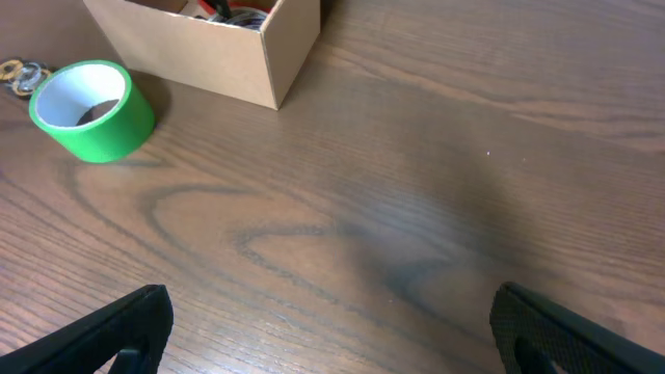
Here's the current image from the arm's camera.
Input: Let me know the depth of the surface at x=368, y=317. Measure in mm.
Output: Its depth is about 266 millimetres.
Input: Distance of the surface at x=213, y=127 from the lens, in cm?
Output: Its depth is about 34.9 centimetres.
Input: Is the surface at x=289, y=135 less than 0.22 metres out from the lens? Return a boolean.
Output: False
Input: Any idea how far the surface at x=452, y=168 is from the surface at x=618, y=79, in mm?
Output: approx 245 millimetres
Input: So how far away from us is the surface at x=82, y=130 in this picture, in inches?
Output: Roughly 11.4 inches from the viewpoint.
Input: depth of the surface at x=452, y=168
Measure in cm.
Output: Maybe 32.9 centimetres.
